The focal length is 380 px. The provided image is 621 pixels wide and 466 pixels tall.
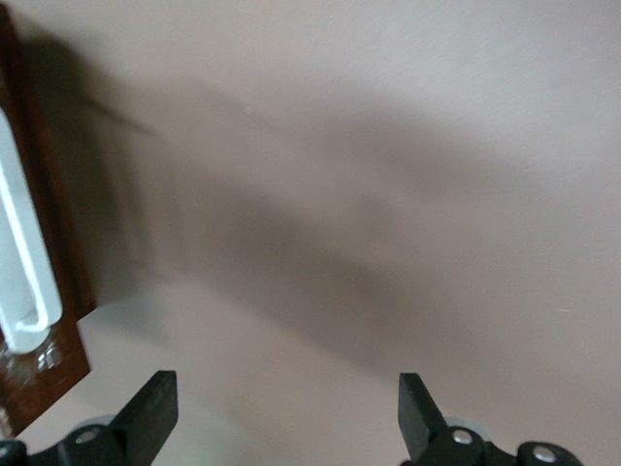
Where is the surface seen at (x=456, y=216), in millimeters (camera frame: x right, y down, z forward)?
(123, -19, 323)

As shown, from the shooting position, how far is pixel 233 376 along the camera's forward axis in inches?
18.63

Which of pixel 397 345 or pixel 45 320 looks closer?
pixel 45 320

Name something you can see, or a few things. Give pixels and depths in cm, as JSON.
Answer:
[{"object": "long white bar handle", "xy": [23, 242], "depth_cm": 27.1}]

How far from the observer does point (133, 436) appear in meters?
0.111

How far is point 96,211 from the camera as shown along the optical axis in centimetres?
43.1

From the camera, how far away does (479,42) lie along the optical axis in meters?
0.271

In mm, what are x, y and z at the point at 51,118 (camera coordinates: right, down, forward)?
(-279, -128, 399)

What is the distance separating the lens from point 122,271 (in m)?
0.456

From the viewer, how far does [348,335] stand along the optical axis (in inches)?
15.81

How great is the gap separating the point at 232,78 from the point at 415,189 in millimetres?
188

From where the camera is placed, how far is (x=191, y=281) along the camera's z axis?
432 millimetres

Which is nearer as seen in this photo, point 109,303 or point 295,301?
point 295,301

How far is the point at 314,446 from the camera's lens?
481 millimetres

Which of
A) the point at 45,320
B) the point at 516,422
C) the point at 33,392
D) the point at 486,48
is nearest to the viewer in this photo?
the point at 486,48

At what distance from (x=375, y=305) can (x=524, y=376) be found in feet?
0.518

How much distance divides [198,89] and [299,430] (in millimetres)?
414

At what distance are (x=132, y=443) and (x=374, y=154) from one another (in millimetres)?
271
